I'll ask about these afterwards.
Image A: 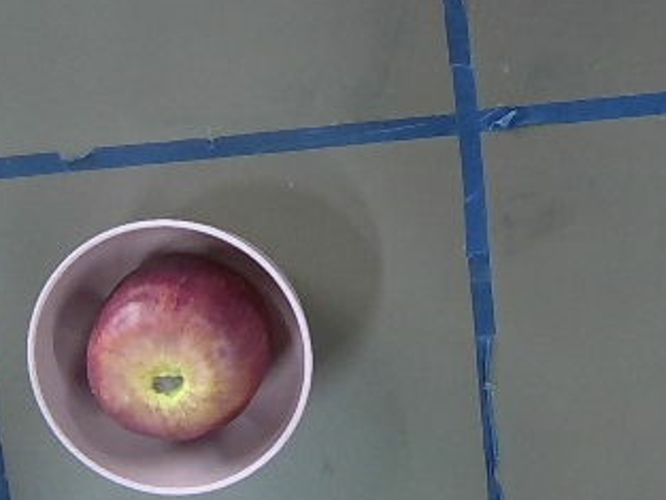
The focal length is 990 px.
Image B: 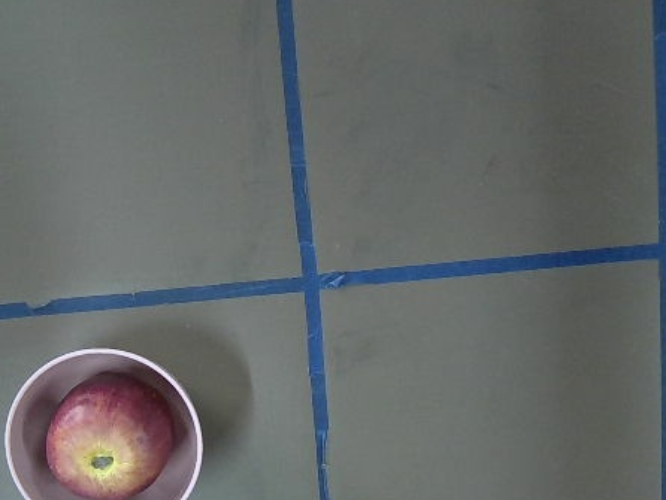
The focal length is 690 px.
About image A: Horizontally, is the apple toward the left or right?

left

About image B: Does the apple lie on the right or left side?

left

